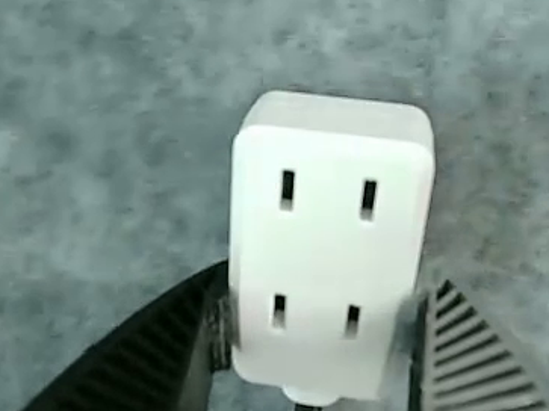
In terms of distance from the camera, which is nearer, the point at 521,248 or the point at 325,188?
the point at 325,188

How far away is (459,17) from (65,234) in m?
0.079

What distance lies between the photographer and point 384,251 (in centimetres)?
10.7

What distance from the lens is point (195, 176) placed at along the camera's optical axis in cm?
12.1

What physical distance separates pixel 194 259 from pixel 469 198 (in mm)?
51

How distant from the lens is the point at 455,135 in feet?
0.380

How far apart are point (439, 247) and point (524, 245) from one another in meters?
0.015

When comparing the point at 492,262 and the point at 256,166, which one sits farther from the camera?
the point at 492,262

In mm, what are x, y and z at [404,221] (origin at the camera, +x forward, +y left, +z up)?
(104, -20, -2)

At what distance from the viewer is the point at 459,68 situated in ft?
0.363

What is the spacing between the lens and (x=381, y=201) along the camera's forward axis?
0.336 feet

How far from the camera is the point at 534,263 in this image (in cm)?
12.6

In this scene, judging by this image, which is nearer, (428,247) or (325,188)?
(325,188)

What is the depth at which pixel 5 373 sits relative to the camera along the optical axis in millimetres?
142

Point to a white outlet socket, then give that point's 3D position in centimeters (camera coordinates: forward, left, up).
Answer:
[331,213], at (10.5, -0.9, -0.1)

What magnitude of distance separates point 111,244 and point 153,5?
0.147 feet

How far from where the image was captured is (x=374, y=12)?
0.107 m

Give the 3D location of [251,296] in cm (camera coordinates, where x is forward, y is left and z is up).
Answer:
(11.6, 0.4, -1.5)
